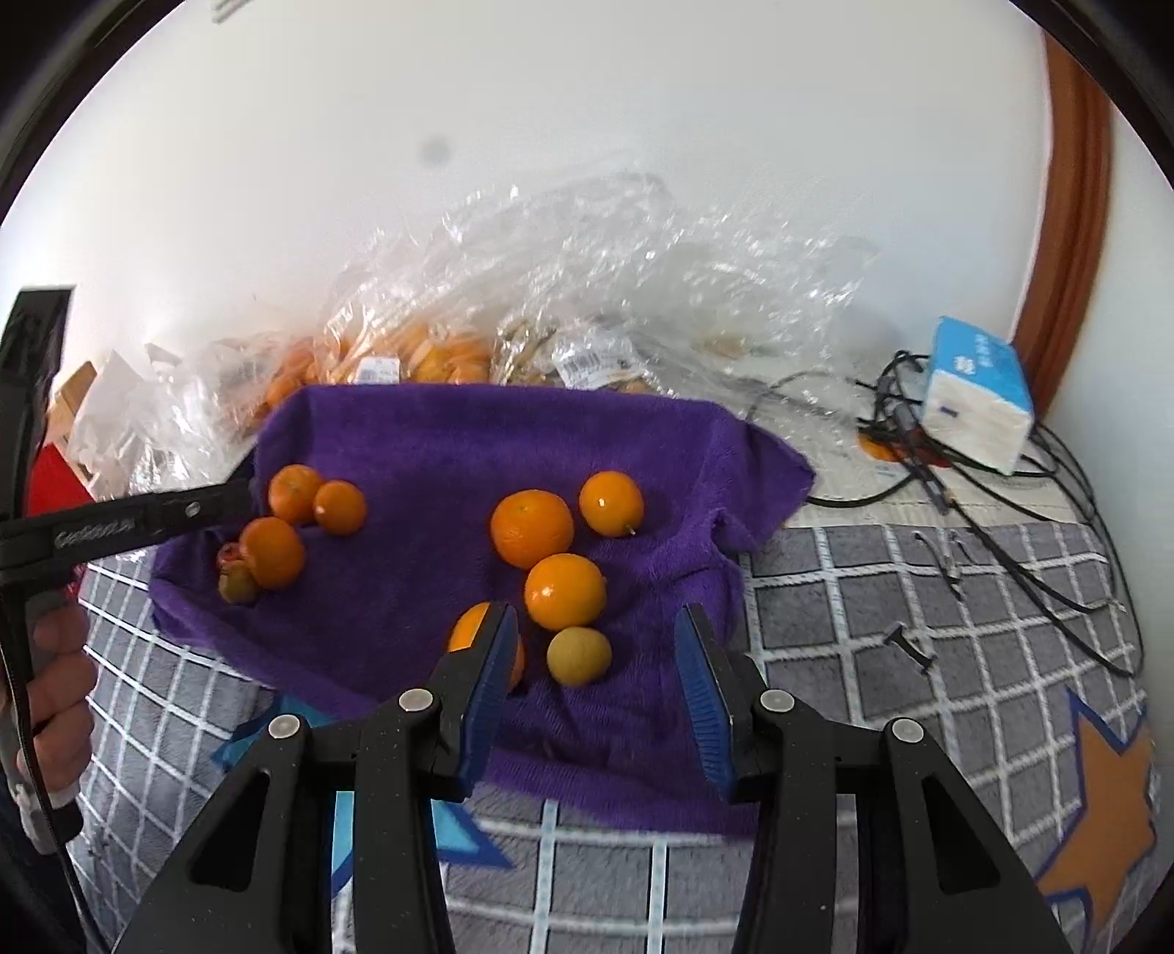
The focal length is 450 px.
Please work out how wide the yellowish fruit located at (577, 654) is.
Answer: About 2.6 centimeters.
The blue-white tissue pack located at (976, 409) and the yellowish fruit located at (577, 654): which is further from the camera?
Answer: The blue-white tissue pack.
Not the pixel distance, the real one: how far is the blue-white tissue pack located at (976, 409) from the purple terry towel located at (434, 455)?
Answer: About 37.9 centimeters.
Say the depth of the purple terry towel located at (434, 455).
Answer: About 28.4 centimeters.
